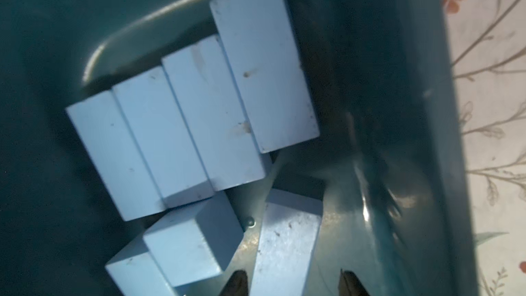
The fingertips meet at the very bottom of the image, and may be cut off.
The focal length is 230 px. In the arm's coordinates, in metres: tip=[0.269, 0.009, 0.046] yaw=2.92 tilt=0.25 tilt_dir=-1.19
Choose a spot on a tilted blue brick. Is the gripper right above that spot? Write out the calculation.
Tilted blue brick: pixel (288, 238)
Where the gripper would land: (300, 255)
Error right in the image ≈ -0.006 m
Error up in the image ≈ 0.008 m
Image right, in the arm's axes = (cos(yaw), sin(yaw)) = (cos(2.92), sin(2.92)) = (-0.976, 0.220)
Image up, in the arm's axes = (-sin(yaw), cos(yaw)) = (-0.220, -0.976)
Move = error right * image right + error up * image up = -0.006 * (-0.976, 0.220) + 0.008 * (-0.220, -0.976) = (0.004, -0.009) m
New position = tip + move = (0.269, 0.009) + (0.004, -0.009) = (0.273, 0.000) m
Length of the move = sqrt(0.004^2 + (-0.009)^2) = 0.010 m
Lined up (within 0.02 m)? 0.010 < 0.02, so yes
